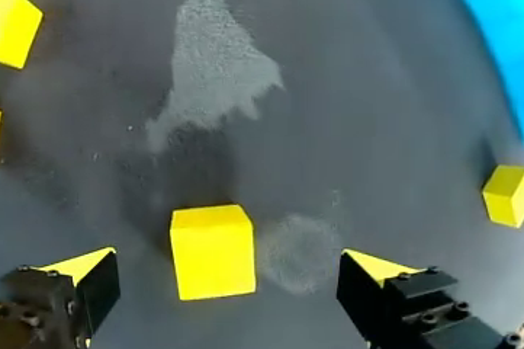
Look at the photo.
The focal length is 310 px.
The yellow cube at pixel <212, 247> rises 3.1cm from the table.
